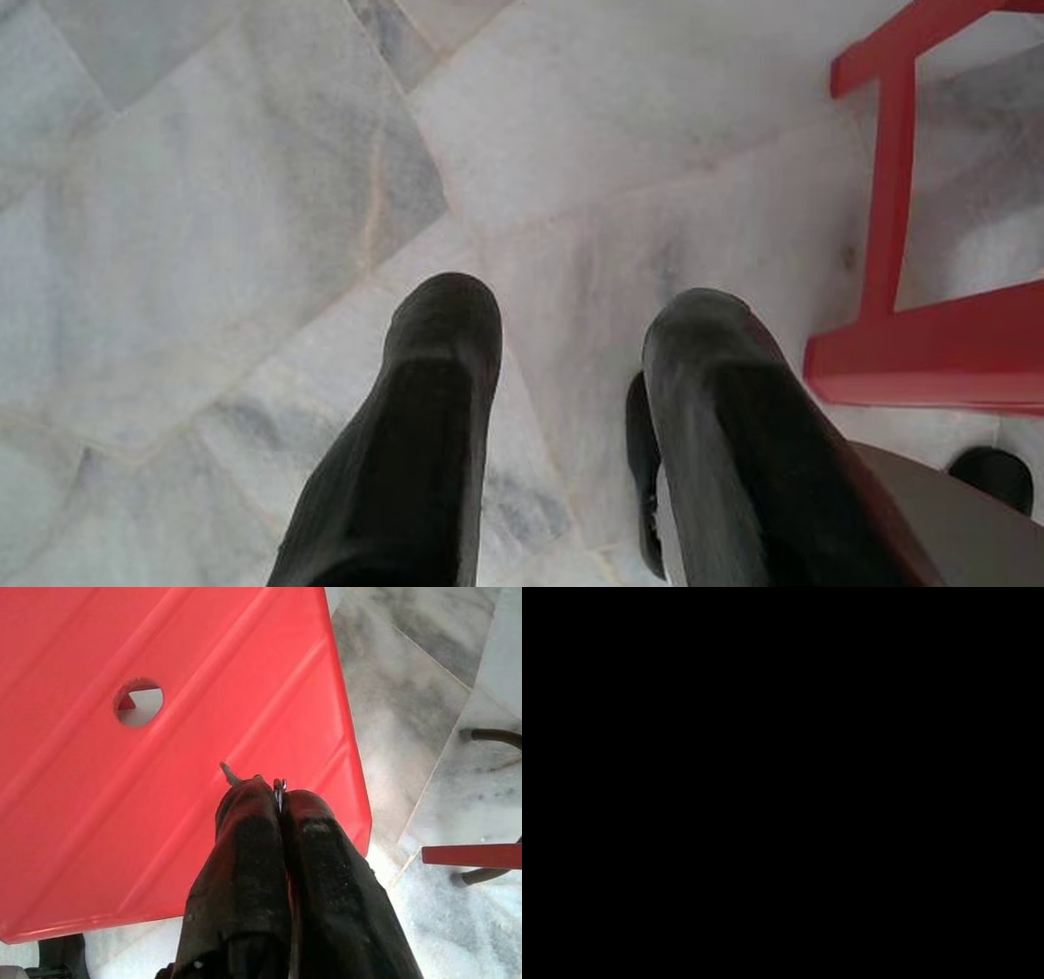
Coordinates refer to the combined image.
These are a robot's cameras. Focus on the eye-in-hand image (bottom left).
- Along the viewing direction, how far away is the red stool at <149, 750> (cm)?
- 21.6 centimeters
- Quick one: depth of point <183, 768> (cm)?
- 21.5 centimeters
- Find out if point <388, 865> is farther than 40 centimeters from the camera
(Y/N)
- Y
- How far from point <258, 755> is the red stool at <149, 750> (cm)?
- 6.6 centimeters
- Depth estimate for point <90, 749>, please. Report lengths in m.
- 0.216 meters
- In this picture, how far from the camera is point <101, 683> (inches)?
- 8.7 inches
